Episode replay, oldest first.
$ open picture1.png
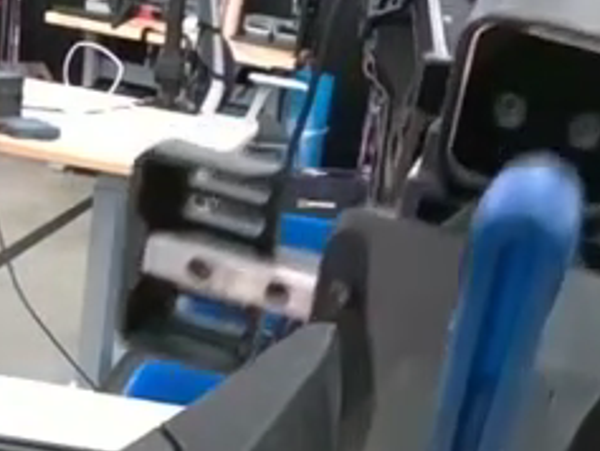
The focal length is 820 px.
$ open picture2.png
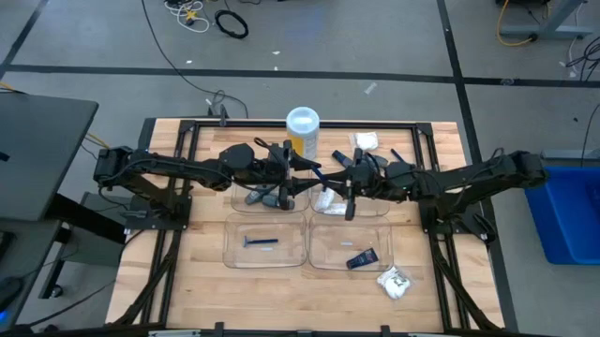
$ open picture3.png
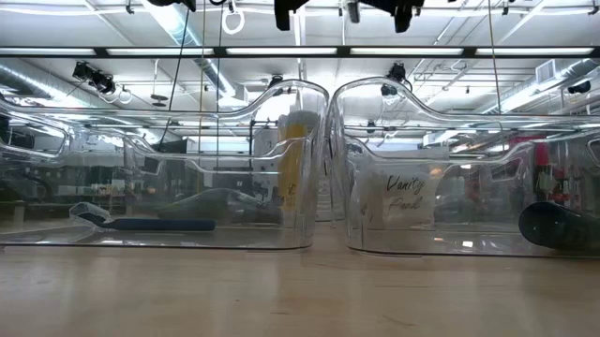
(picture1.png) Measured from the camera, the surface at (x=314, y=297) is 7.3 inches away.
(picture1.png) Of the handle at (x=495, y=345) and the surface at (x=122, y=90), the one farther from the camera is the surface at (x=122, y=90).
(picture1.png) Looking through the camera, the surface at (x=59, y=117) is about 83.7 inches away.
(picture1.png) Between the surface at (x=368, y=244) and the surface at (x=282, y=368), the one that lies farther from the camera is the surface at (x=368, y=244).
